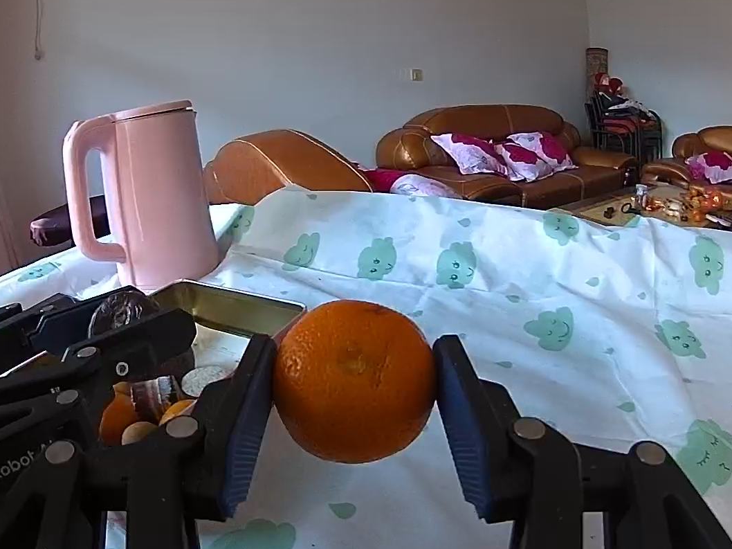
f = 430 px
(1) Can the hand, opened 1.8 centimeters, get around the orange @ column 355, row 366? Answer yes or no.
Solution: no
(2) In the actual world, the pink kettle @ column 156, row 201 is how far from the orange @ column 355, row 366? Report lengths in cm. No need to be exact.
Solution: roughly 42 centimeters
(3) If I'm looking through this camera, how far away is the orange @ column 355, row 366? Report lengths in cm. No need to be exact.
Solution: roughly 10 centimeters
